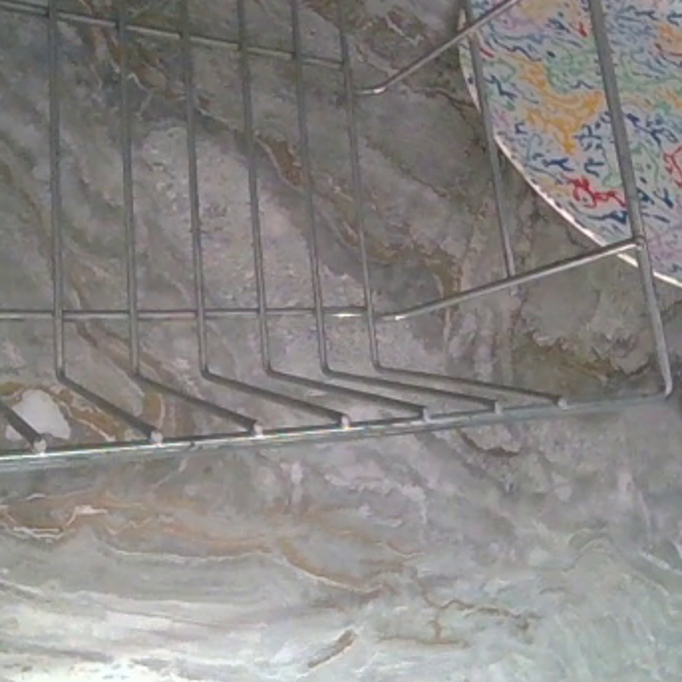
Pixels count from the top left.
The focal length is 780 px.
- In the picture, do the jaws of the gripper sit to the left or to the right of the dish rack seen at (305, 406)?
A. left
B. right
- B.
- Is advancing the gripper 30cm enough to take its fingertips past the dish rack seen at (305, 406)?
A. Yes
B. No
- A.
